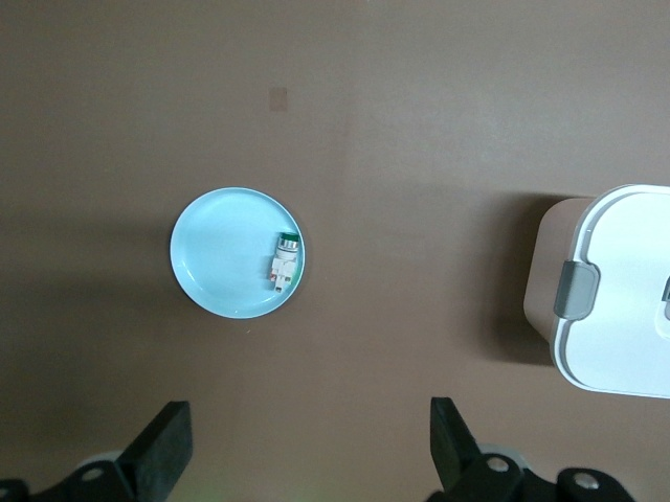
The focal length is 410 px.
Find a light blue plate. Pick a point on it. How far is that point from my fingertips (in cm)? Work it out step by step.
Where the fingertips would meet: pixel (313, 408), depth ≈ 16.4 cm
Light blue plate: pixel (226, 232), depth ≈ 56.7 cm
Ahead = object depth - fingertip depth = 56.7 - 16.4 = 40.3 cm
Right of the fingertips ≈ -14.6 cm
Down from the fingertips ≈ -9.4 cm
Distance = √(ahead² + right² + down²) = √(40.3² + (-14.6)² + (-9.4)²) = 43.9 cm
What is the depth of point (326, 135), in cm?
54.6
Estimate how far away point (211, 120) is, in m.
0.54
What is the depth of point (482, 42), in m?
0.53
